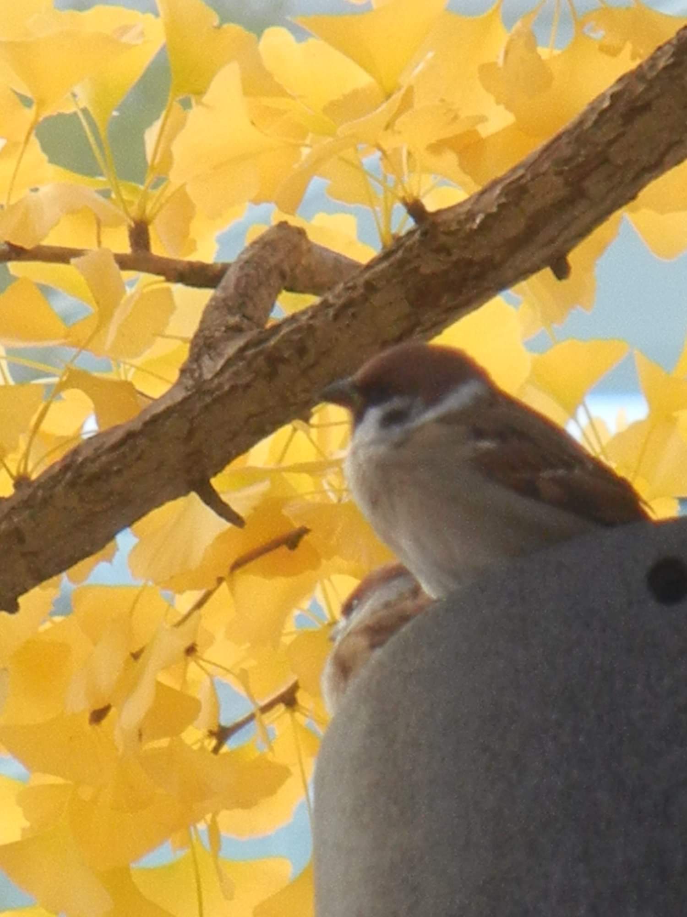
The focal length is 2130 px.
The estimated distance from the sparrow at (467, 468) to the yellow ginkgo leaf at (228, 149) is 12.2 cm.
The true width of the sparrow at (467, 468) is 6.2 cm.
